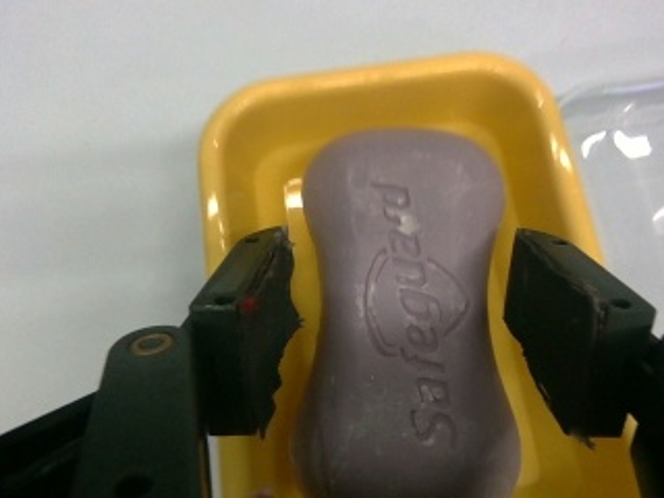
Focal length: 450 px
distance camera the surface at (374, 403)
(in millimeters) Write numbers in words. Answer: eighty-two millimetres
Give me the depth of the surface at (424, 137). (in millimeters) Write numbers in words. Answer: ninety-five millimetres
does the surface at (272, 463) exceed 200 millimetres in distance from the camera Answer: no
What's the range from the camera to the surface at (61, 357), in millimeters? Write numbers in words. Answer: one hundred forty-three millimetres
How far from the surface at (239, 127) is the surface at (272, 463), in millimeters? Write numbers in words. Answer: eighty-one millimetres
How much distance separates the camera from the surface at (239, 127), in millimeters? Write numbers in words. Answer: one hundred fifteen millimetres
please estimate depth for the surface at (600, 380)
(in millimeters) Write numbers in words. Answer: sixty-nine millimetres
